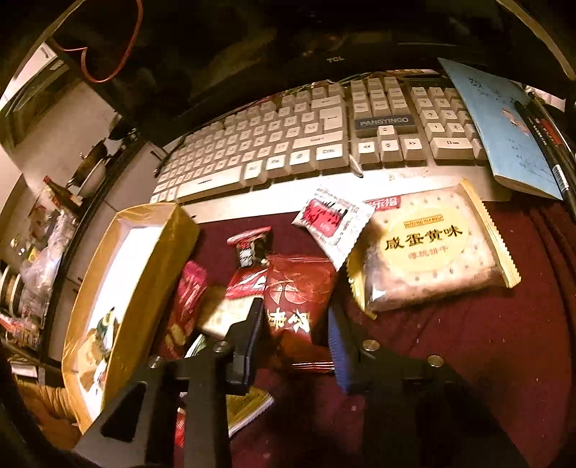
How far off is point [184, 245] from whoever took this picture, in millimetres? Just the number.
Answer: 199
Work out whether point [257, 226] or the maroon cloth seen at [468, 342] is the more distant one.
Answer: point [257, 226]
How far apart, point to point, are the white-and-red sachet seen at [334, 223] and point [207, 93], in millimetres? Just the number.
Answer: 272
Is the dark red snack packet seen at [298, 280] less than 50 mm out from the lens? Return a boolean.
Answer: False
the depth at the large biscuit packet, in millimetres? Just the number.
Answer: 101
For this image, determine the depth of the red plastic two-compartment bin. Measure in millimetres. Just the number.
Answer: Not visible.
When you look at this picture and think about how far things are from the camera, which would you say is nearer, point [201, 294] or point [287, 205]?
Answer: point [201, 294]
